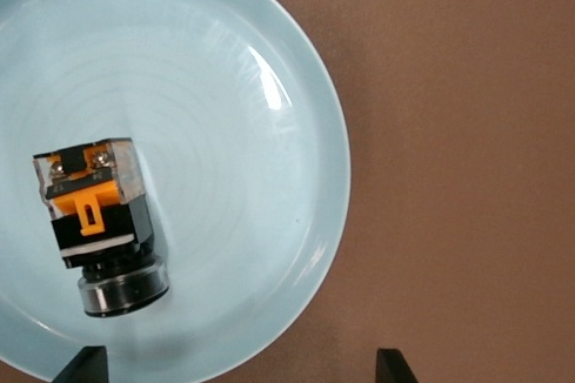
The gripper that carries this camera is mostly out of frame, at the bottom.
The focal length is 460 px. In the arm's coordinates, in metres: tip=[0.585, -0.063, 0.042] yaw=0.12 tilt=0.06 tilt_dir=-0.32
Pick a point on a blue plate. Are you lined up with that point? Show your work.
Blue plate: pixel (243, 54)
Where the gripper would land: (242, 334)
Gap right in the image: about 0.003 m
Gap up in the image: about 0.120 m
Image right, in the arm's axes = (cos(yaw), sin(yaw)) = (cos(0.12), sin(0.12)) = (0.993, 0.120)
Image up, in the arm's axes = (-sin(yaw), cos(yaw)) = (-0.120, 0.993)
Move = gap right * image right + gap up * image up = 0.003 * (0.993, 0.120) + 0.120 * (-0.120, 0.993) = (-0.011, 0.120) m
Goal = tip + move = (0.585, -0.063) + (-0.011, 0.120) = (0.574, 0.057) m
Distance to move = sqrt((-0.011)^2 + 0.120^2) = 0.121 m
Lined up (within 0.02 m)? 0.121 >= 0.02, so no
